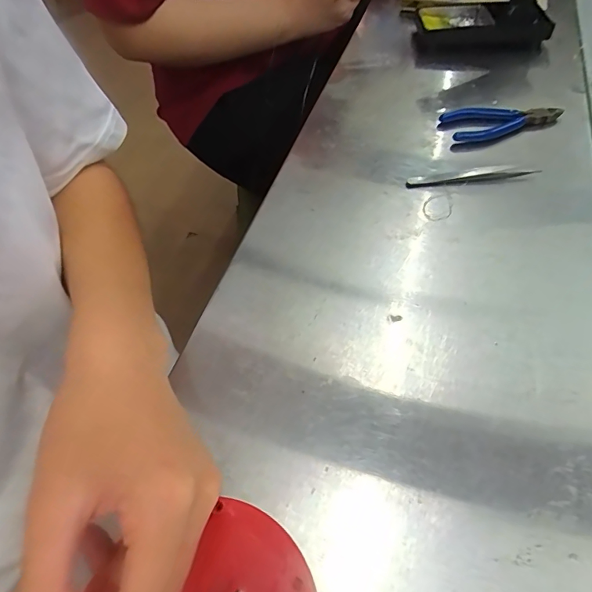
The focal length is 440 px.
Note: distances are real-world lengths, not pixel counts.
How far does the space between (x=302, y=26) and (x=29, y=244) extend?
53.8cm

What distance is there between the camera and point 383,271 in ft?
1.182

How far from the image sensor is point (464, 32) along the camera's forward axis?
22.50 inches

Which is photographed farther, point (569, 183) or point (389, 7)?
point (389, 7)

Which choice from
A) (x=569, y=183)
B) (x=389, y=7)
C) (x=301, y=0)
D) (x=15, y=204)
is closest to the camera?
(x=15, y=204)

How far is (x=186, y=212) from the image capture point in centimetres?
134.0

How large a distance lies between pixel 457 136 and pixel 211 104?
17.57 inches

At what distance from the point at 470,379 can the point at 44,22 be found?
0.357 m

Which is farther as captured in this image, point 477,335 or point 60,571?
point 477,335

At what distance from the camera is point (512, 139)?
1.500 feet

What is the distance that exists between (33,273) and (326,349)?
0.648 ft

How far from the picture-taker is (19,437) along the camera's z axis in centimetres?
30.5

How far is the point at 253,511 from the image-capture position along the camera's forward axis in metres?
0.256

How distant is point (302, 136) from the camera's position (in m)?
0.474

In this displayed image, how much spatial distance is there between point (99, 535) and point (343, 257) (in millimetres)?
259

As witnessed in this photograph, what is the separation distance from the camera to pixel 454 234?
387mm

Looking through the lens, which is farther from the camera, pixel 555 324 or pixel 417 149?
pixel 417 149

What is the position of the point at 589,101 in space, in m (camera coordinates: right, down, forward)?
(0.331, -0.219, 0.492)

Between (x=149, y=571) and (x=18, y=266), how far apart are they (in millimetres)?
186

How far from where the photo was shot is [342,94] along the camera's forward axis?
71.9cm

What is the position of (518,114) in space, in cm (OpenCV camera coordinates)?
(23.6, -19.3, 46.3)

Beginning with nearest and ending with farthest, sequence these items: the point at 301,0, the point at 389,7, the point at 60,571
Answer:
the point at 60,571 → the point at 301,0 → the point at 389,7

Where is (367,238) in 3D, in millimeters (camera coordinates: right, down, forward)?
(63, -51, 386)
